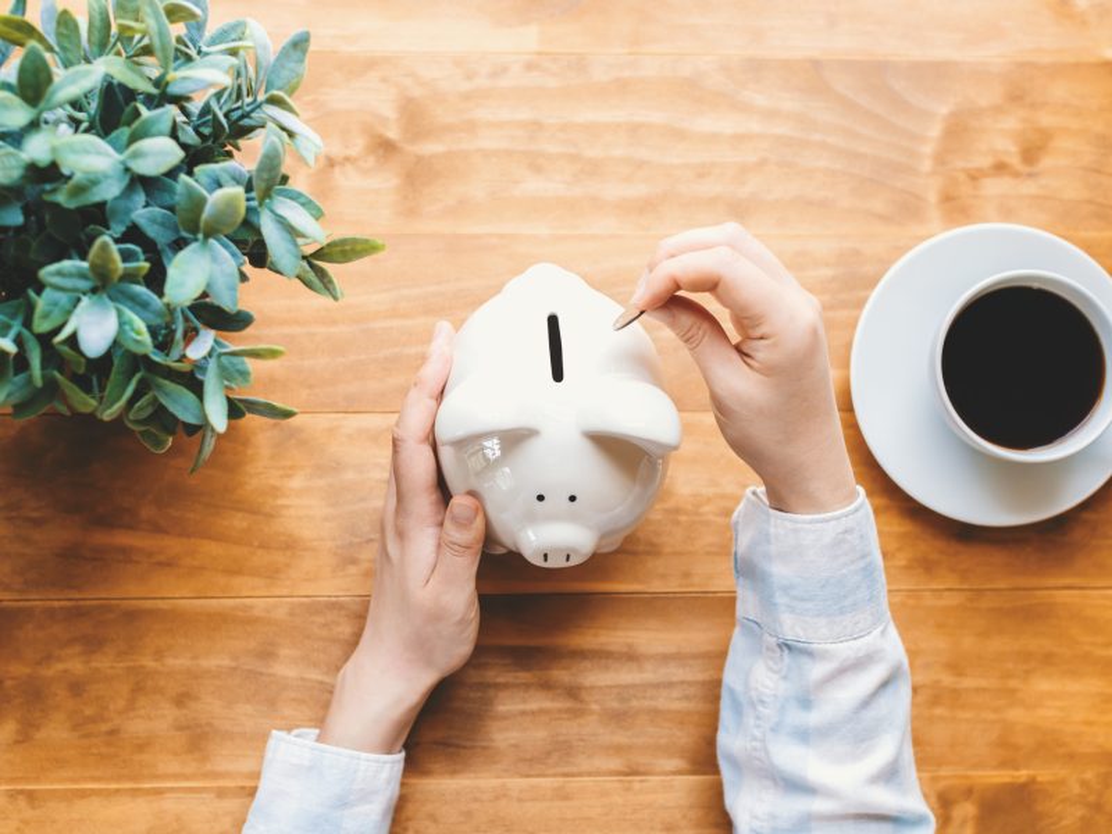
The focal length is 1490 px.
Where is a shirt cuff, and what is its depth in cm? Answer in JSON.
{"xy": [809, 570], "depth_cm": 69.5}
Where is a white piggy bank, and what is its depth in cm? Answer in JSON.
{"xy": [555, 420], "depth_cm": 62.1}
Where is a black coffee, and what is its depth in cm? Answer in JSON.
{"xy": [1022, 367], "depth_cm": 71.6}
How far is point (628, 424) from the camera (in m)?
0.60
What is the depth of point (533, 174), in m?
0.77
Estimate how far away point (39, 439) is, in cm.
76.0
